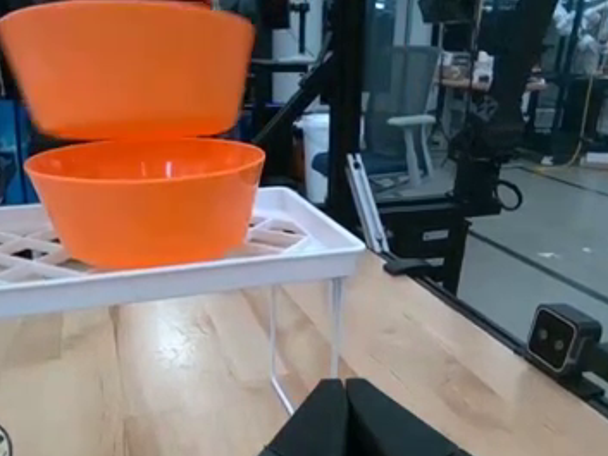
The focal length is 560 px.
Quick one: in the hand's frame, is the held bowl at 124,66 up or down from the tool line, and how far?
It's 7.2 centimeters up.
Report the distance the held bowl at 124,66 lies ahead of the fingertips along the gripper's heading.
Something like 14.5 centimeters.
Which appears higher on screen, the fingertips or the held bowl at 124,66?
The held bowl at 124,66 is higher in the photo.
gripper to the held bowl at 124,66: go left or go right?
Left!
